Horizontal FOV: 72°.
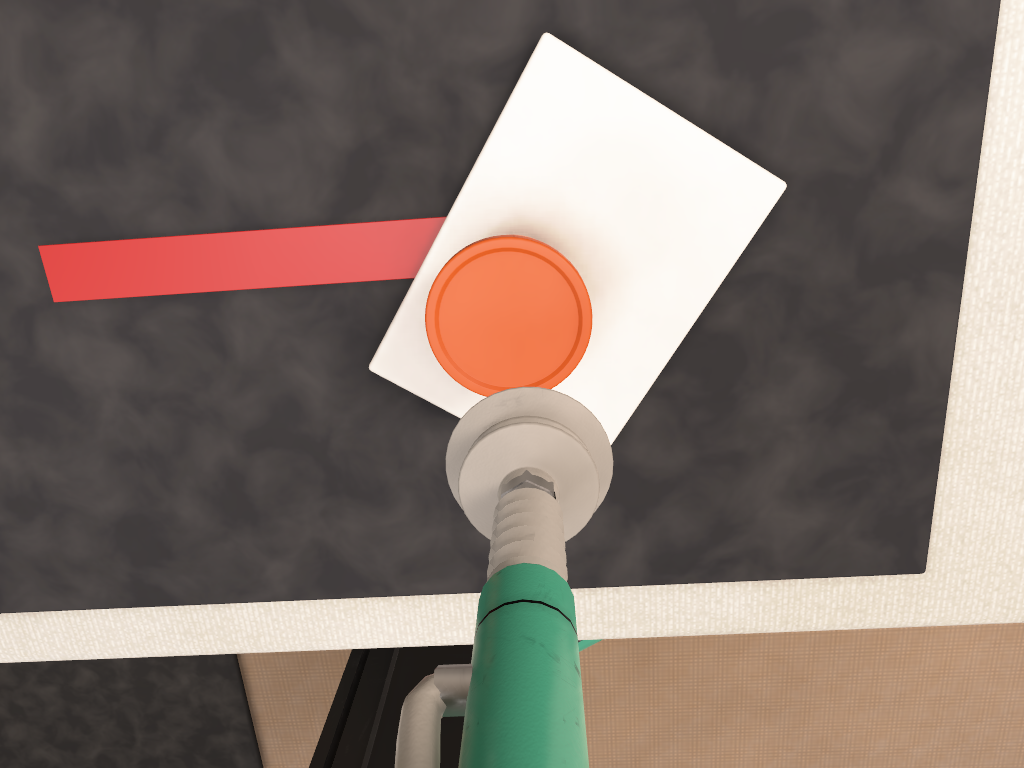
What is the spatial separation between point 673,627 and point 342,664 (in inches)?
42.76

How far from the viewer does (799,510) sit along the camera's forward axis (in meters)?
0.47

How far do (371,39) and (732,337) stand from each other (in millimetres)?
271

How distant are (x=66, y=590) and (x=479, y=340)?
1.251ft

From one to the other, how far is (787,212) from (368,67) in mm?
252

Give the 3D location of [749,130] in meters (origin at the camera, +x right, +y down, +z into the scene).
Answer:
(0.134, -0.143, 0.396)

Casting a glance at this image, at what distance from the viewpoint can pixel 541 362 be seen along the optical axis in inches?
14.26

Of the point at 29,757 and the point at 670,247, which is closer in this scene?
the point at 670,247

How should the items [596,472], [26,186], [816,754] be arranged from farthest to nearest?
1. [816,754]
2. [26,186]
3. [596,472]

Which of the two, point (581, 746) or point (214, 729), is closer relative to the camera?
point (581, 746)

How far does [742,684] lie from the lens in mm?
1402

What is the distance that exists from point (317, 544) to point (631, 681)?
1101 mm

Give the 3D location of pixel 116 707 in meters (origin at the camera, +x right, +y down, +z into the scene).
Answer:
(-0.813, 0.665, 1.449)

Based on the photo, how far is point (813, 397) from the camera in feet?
1.46

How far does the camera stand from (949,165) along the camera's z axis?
0.40 metres

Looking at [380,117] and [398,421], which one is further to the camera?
[398,421]

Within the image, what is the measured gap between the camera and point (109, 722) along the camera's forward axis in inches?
57.58

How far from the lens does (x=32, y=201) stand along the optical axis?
0.42m

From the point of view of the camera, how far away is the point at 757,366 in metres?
0.44

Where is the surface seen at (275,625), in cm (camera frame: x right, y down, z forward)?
(-17.5, 17.8, 52.1)

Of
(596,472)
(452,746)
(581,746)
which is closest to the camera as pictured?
(581,746)

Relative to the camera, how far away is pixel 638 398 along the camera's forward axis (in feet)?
1.45

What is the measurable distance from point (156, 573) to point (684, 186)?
1.448ft
